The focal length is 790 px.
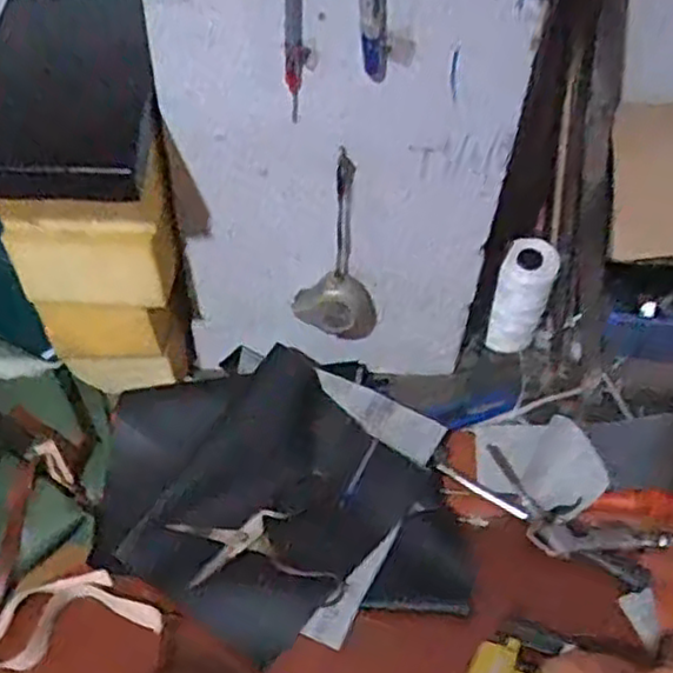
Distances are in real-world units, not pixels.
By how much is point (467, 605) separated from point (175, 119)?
0.538 meters

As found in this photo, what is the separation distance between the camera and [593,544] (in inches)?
31.76

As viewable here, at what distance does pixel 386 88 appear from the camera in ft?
2.460

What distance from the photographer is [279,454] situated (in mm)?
857

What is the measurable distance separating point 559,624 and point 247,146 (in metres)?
0.550

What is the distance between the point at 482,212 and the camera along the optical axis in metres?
0.834

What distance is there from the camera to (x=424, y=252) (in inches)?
34.30

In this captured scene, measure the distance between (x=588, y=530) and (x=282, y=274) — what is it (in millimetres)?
427

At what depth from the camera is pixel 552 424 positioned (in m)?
0.889

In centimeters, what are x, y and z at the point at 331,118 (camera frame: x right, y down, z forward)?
(-0.7, -18.2, 76.6)

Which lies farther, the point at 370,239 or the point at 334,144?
the point at 370,239

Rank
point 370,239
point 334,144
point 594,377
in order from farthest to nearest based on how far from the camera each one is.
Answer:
1. point 594,377
2. point 370,239
3. point 334,144

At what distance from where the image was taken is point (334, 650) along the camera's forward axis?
73.1 centimetres

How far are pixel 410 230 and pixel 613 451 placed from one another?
33.5cm

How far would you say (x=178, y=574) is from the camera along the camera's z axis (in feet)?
2.539

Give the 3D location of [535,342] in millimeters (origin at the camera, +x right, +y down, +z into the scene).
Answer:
(248, 18, 1032)

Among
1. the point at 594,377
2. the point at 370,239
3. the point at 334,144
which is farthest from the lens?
the point at 594,377

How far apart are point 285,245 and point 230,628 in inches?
15.71

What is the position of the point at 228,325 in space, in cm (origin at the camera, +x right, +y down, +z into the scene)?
(-12.7, -0.6, 93.9)

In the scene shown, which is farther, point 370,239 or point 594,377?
point 594,377

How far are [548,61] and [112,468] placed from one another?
24.42 inches

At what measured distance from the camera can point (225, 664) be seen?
0.701 m
